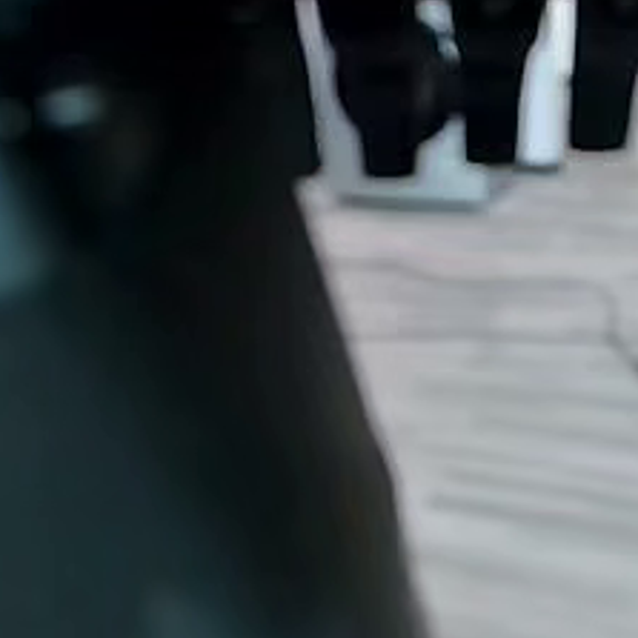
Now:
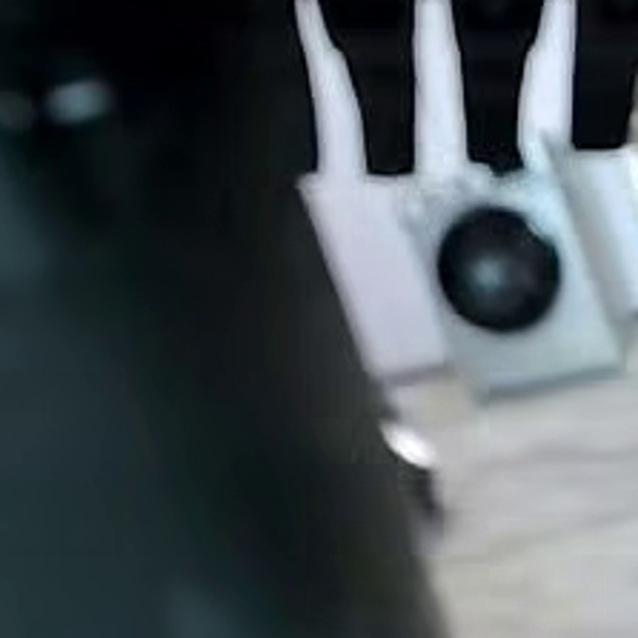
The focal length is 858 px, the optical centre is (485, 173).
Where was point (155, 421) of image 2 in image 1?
on the gripper
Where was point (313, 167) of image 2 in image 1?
on the gripper
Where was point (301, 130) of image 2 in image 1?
on the gripper
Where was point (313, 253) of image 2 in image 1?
on the gripper
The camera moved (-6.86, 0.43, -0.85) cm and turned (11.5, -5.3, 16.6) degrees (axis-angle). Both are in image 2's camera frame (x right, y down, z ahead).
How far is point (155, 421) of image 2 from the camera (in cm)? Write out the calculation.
Same point in image 1: it moves with the camera, so can't triangulate
Estimated depth ≈ 7.2 cm
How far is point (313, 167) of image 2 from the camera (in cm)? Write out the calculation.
Same point in image 1: it moves with the camera, so can't triangulate
Estimated depth ≈ 8.4 cm
